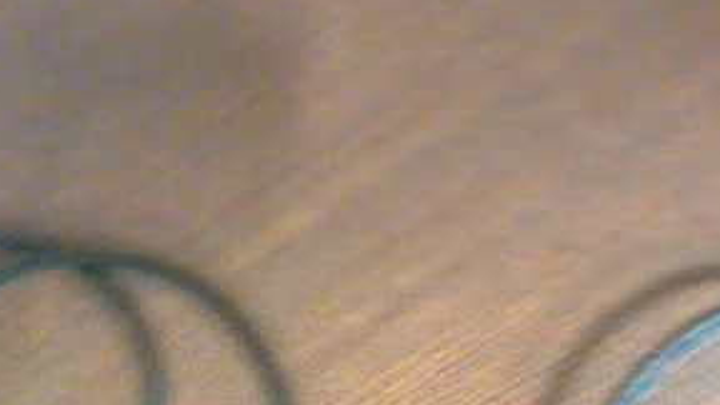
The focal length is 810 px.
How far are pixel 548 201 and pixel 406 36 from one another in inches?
3.29

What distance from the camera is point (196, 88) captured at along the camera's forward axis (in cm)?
33.4

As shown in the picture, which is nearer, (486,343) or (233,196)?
(486,343)

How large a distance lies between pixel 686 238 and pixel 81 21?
255mm

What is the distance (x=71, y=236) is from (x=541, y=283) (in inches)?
7.40

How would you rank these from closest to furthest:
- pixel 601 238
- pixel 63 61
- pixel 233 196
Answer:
pixel 601 238
pixel 233 196
pixel 63 61

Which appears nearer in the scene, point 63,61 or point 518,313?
point 518,313

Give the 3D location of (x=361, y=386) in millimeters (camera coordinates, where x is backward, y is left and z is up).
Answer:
(-304, -2, -68)

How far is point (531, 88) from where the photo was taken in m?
0.295

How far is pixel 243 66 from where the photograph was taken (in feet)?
1.080

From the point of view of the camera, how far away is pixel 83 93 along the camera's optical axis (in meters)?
0.349

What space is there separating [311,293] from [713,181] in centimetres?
15.4

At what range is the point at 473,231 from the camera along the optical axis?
29.7 centimetres

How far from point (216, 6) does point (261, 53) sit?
0.028 m

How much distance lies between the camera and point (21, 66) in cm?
35.8

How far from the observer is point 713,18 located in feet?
0.909

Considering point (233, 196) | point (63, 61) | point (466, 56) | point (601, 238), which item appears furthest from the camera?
point (63, 61)

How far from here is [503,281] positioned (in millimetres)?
292

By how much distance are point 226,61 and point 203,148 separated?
1.40 inches

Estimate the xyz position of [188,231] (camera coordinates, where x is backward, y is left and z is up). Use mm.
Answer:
(-330, 65, -11)

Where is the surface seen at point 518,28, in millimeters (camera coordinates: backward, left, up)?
(-298, -60, 65)

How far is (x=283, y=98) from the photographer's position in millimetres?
323

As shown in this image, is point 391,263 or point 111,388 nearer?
point 391,263
